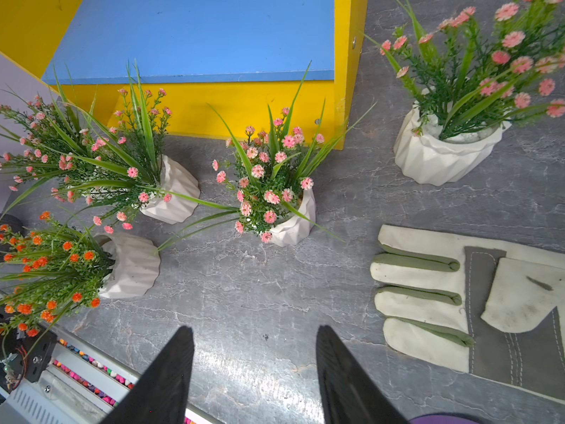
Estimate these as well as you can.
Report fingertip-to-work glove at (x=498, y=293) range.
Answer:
About 12 in
